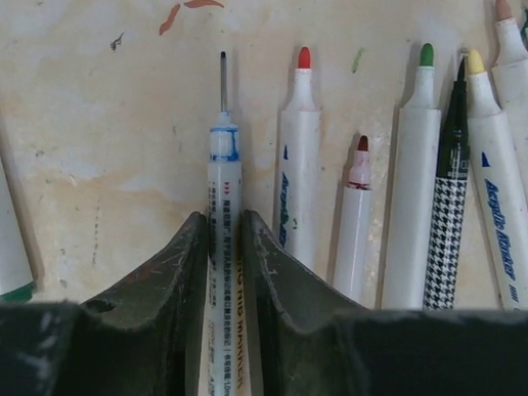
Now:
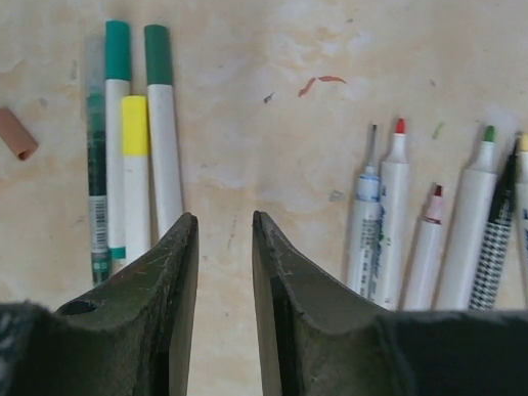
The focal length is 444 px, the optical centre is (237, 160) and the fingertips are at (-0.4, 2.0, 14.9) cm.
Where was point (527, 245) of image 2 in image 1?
[489, 200]
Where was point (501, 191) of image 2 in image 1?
[450, 133]
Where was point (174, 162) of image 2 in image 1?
out of view
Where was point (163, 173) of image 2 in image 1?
out of view
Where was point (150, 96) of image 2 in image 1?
out of view
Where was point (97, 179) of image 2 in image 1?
out of view
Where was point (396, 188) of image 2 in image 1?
[301, 147]
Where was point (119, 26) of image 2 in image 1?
out of view
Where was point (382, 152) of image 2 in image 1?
[282, 99]
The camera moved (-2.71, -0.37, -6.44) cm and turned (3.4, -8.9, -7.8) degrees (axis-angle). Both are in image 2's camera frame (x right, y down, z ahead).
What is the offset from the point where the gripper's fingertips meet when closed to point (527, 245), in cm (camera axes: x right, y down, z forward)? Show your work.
Same point in image 1: (489, 200)
Lens distortion: small
Without the rotation = (489, 200) rotated by (-3.4, 8.9, 7.8) degrees = (582, 276)
Parallax in x = 582 - 527 = 55 px
Pixels from centre = 582 - 237 = 345 px
Depth = (focal length * move right - pixels from centre * move ahead) / parallax = (444 * (-2.71) - 345 * (-6.44)) / 55 = (-1203.24 - (-2221.8)) / 55 = 1018.56 / 55 = 18.5 cm
Right of the camera = (x - centre x) * depth / focal length = (527 - 237) * 18.5 / 444 = 12.1 cm
Down from the camera = (y - centre y) * depth / focal length = (245 - 160) * 18.5 / 444 = 3.5 cm
Offset = (right, down, depth) - fingertips = (12.1, 3.5, 18.5) - (-0.4, 2.0, 14.9) = (12.5, 1.5, 3.6) cm
Is that point where the fingertips would close? no
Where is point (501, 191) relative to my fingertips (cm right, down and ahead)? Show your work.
Same point in image 1: (450, 133)
Lens distortion: small
Without the rotation = (450, 133) rotated by (-3.4, 8.9, 7.8) degrees = (542, 195)
Parallax in x = 542 - 501 = 41 px
Pixels from centre = 542 - 237 = 305 px
Depth = (focal length * move right - pixels from centre * move ahead) / parallax = (444 * (-2.71) - 305 * (-6.44)) / 41 = (-1203.24 - (-1964.2)) / 41 = 760.96 / 41 = 18.6 cm
Right of the camera = (x - centre x) * depth / focal length = (501 - 237) * 18.6 / 444 = 11.1 cm
Down from the camera = (y - centre y) * depth / focal length = (191 - 160) * 18.6 / 444 = 1.3 cm
Offset = (right, down, depth) - fingertips = (11.1, 1.3, 18.6) - (-0.4, 2.0, 14.9) = (11.5, -0.7, 3.7) cm
Is that point where the fingertips would close? no
